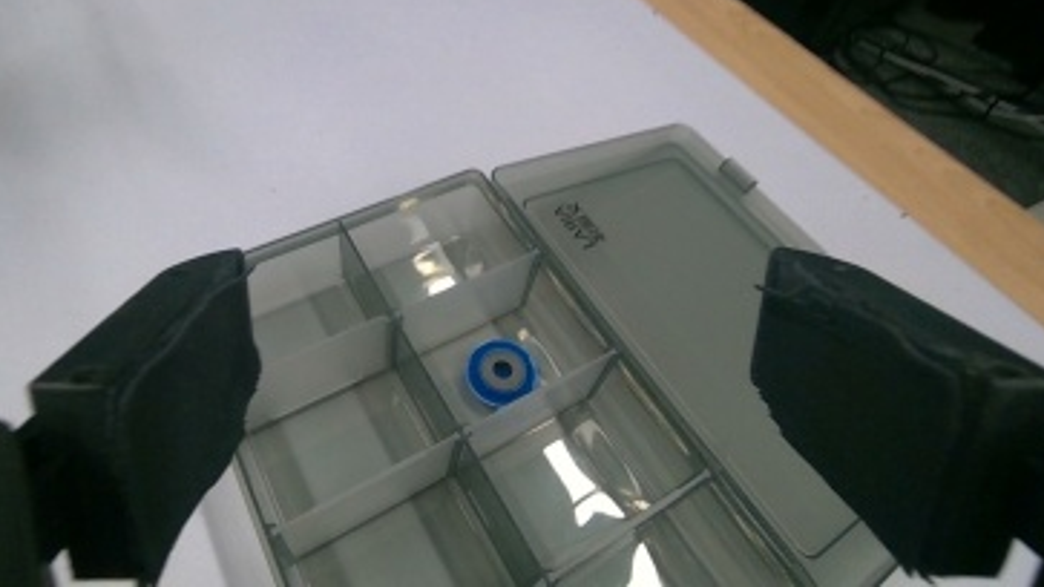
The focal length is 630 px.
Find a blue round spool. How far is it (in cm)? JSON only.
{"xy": [501, 369], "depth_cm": 25.6}
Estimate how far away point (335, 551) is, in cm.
21.2
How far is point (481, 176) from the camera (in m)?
0.270
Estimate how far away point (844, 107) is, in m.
0.409
